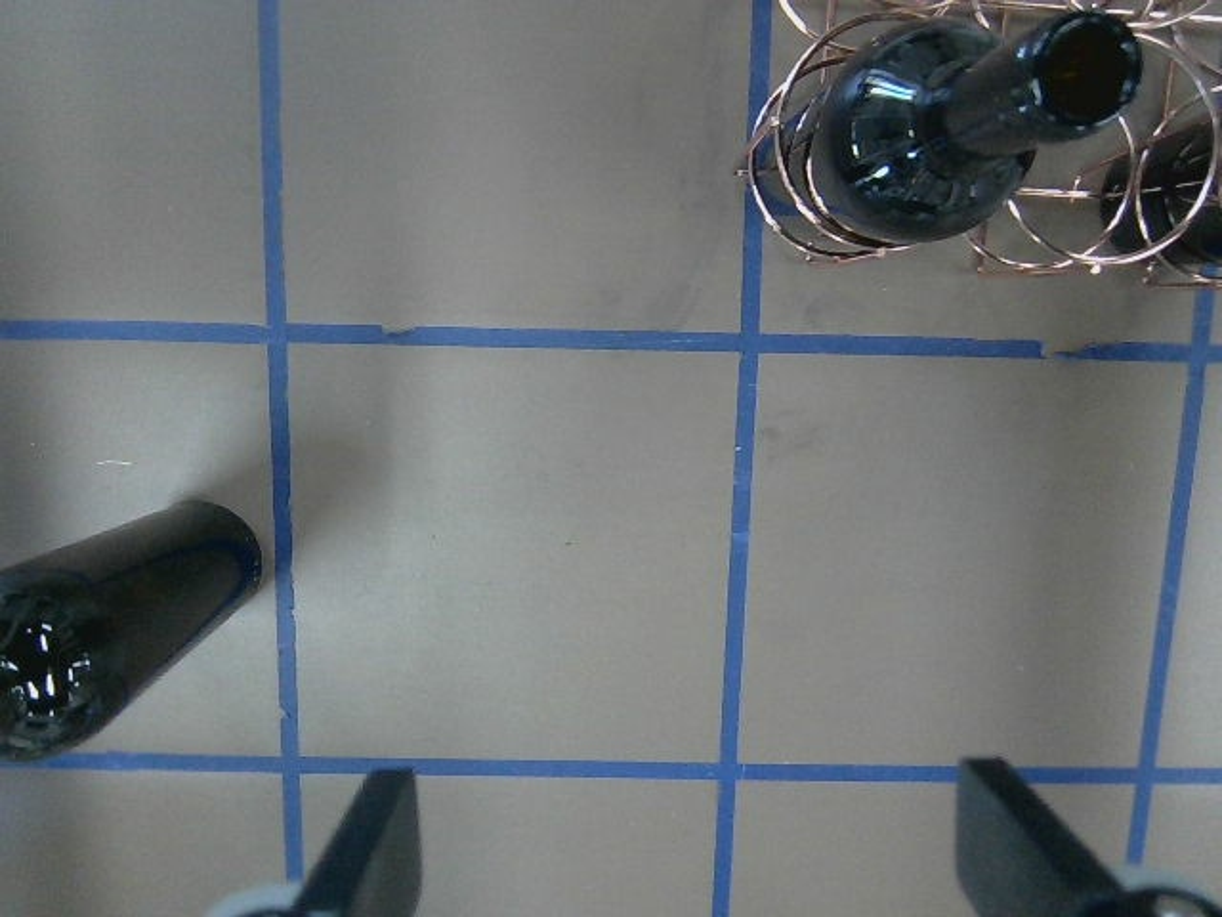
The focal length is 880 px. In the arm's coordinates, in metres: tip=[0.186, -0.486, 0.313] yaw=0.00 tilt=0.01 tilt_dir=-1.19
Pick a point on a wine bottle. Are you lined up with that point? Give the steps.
Wine bottle: at (107, 610)
Spot straight below the gripper: (637, 507)
Offset right in the picture ≈ -0.206 m
Offset up in the picture ≈ -0.014 m
Picture right, in the arm's axes = (cos(yaw), sin(yaw)) = (cos(0.00), sin(0.00)) = (1.000, 0.000)
Picture up, in the arm's axes = (-sin(yaw), cos(yaw)) = (0.000, 1.000)
Move = offset right · picture right + offset up · picture up = -0.206 · (1.000, 0.000) + (-0.014) · (0.000, 1.000) = (-0.206, -0.014) m
Target = tip + move = (0.186, -0.486) + (-0.206, -0.014) = (-0.020, -0.500) m
Distance to move = √((-0.206)² + (-0.014)²) = 0.206 m
Lined up (within 0.02 m)? 0.206 ≥ 0.02, so no
